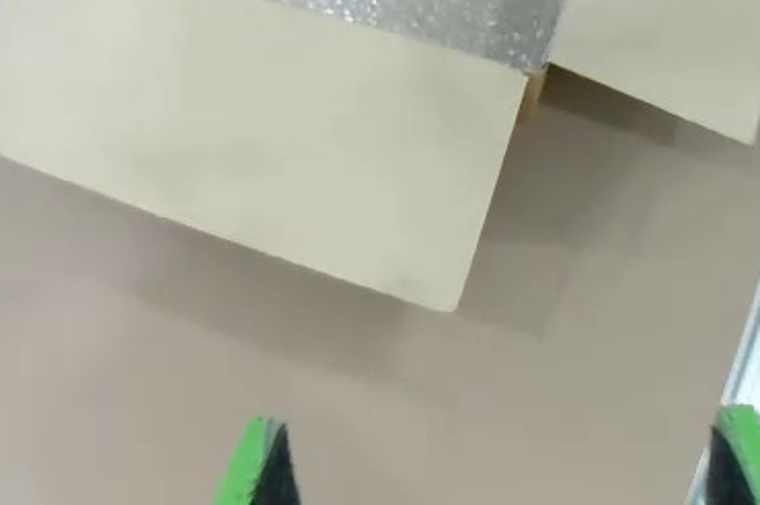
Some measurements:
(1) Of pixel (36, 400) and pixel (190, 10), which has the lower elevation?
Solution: pixel (36, 400)
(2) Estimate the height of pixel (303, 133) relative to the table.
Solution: 8.6cm
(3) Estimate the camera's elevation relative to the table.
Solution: 45.0cm
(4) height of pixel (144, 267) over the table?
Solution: 0.0cm
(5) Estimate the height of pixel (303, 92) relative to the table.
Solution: 9.0cm
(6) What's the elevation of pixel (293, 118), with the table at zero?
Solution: 8.7cm
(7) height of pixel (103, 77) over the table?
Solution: 8.5cm
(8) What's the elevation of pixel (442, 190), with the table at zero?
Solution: 8.3cm
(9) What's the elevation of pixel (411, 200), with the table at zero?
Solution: 8.1cm
